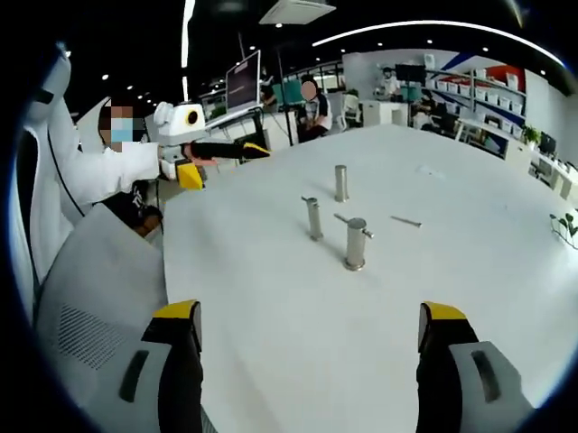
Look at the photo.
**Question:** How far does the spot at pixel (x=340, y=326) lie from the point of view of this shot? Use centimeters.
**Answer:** 16.5 centimeters

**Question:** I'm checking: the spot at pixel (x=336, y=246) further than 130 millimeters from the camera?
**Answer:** yes

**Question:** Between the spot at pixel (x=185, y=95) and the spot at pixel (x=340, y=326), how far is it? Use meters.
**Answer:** 5.264 meters

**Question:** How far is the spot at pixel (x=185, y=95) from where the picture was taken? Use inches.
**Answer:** 129.1 inches

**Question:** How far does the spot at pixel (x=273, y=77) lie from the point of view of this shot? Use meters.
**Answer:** 1.594 meters

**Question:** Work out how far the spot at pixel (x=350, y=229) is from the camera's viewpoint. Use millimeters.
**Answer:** 187 millimeters

